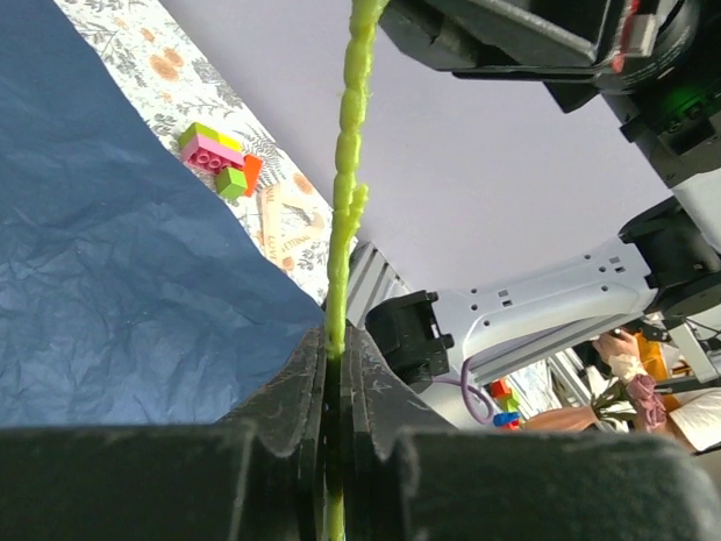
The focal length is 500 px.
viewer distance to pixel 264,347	0.473 metres
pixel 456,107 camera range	0.694 metres
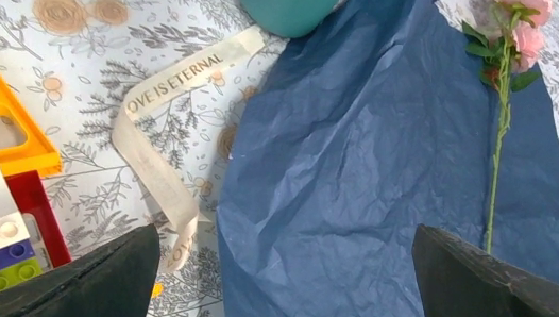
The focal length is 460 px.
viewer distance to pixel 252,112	0.402 metres
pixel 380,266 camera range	0.436 metres
